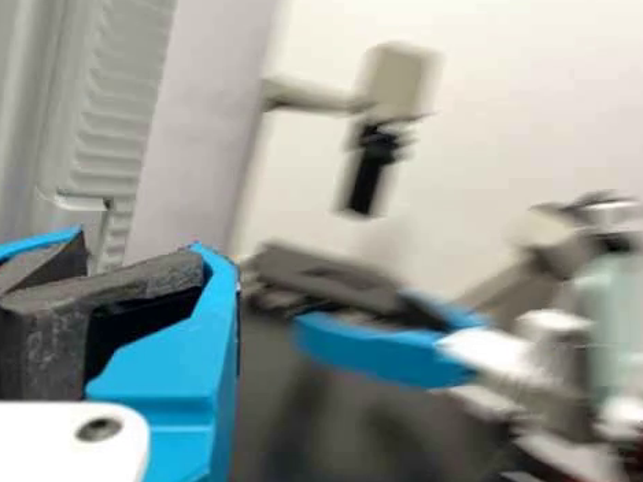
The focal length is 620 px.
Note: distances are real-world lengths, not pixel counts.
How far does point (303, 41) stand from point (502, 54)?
1.013ft

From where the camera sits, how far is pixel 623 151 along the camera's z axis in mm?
748

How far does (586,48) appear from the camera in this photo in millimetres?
754

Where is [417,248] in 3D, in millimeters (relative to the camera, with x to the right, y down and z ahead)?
(137, 10, 898)

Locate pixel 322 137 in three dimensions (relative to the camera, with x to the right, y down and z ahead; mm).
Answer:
(2, -162, 958)

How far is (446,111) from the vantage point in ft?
2.79

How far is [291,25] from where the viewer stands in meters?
0.96

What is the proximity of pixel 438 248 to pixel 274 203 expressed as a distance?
0.938ft

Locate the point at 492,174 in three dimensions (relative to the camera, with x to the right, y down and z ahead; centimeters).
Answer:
(22.6, -8.8, 82.9)

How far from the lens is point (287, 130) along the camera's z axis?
98.9cm

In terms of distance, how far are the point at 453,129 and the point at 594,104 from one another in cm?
17.3

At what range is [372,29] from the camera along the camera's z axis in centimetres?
89.2

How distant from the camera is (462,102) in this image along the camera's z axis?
0.84m

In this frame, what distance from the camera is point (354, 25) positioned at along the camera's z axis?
0.91 meters

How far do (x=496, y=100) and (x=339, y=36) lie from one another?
0.26 meters

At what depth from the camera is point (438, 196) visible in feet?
2.86

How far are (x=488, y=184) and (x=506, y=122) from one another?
0.08 meters
